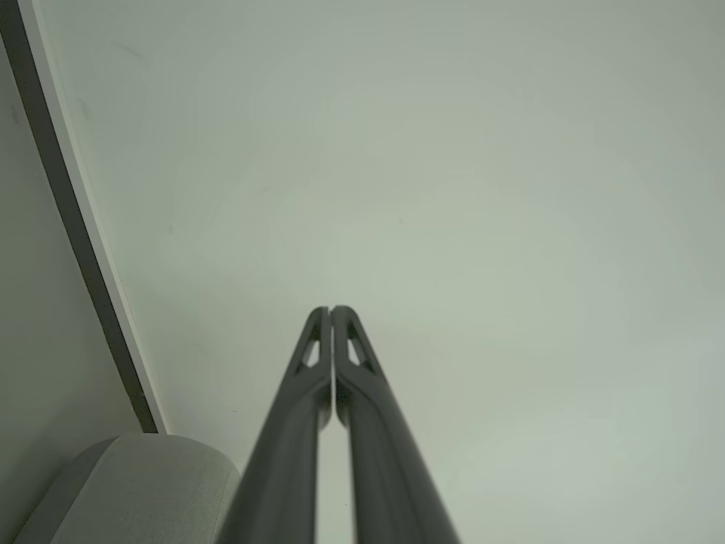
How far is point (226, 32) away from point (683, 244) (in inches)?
33.40

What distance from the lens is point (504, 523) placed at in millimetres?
1167

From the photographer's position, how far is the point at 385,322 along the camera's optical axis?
769mm

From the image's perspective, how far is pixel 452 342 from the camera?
803mm

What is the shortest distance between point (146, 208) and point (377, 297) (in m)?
0.459

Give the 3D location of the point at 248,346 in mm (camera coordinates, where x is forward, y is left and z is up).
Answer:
(779, 248, -162)

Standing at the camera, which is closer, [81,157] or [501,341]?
[81,157]

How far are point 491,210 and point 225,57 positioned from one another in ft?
1.606

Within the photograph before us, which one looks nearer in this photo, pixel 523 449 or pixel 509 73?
pixel 509 73

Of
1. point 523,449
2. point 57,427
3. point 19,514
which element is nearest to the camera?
point 19,514

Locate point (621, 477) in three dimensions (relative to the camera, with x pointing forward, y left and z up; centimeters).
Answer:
(106.3, -73.3, -58.1)

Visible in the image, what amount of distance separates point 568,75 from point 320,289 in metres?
0.523

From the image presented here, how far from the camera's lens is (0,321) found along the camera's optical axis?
0.488 metres

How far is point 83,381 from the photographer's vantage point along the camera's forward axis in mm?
675

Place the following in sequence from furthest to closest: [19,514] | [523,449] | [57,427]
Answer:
1. [523,449]
2. [57,427]
3. [19,514]

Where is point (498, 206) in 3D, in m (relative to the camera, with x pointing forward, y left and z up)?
(0.665, -0.233, 0.112)

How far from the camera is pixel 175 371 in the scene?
2.635 feet

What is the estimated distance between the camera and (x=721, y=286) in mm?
755

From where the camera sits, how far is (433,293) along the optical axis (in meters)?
0.743

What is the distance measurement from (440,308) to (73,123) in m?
0.727

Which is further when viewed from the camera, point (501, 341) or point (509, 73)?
point (501, 341)

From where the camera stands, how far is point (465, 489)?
106.4 centimetres

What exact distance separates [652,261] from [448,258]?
37.7cm
